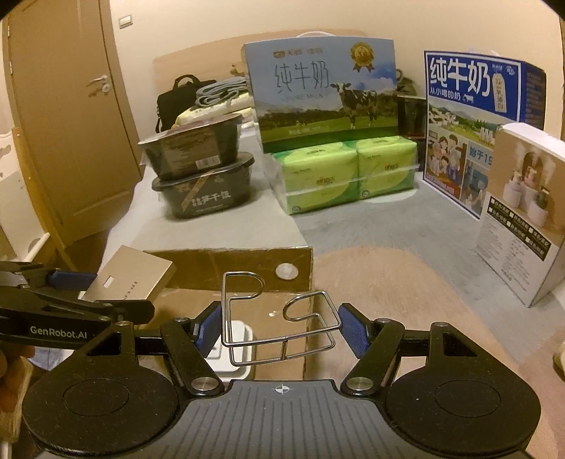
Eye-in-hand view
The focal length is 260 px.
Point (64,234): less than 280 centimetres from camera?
yep

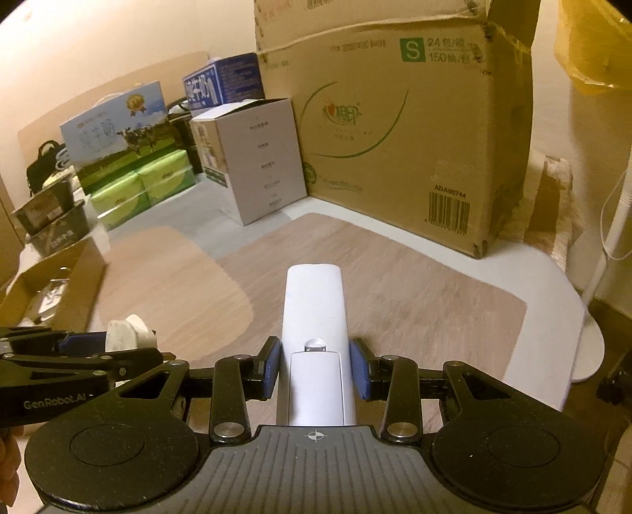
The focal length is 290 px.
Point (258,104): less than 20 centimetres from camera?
nope

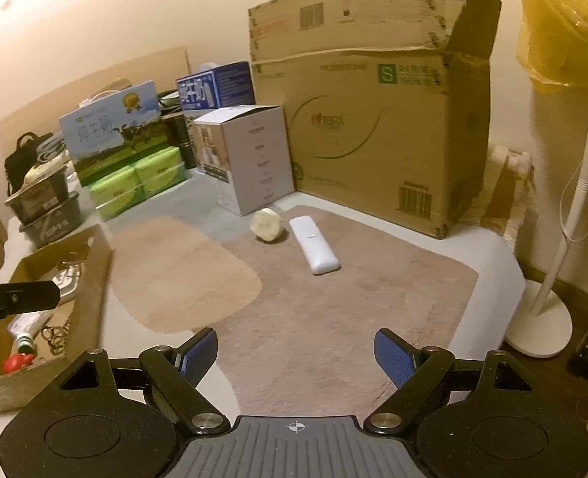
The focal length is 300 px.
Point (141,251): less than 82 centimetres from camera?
yep

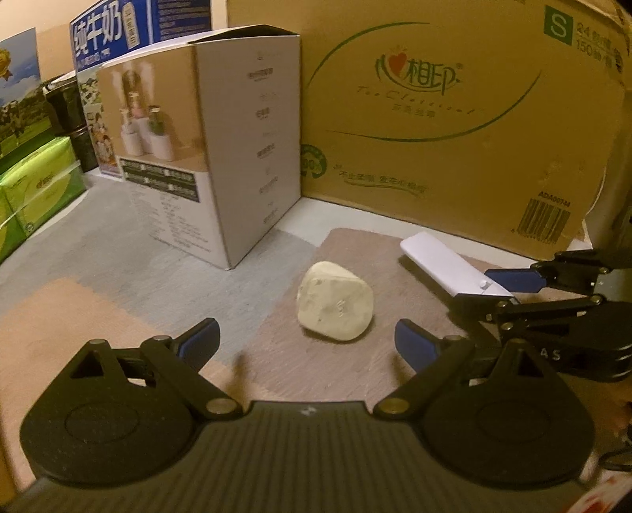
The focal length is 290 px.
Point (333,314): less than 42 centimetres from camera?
yep

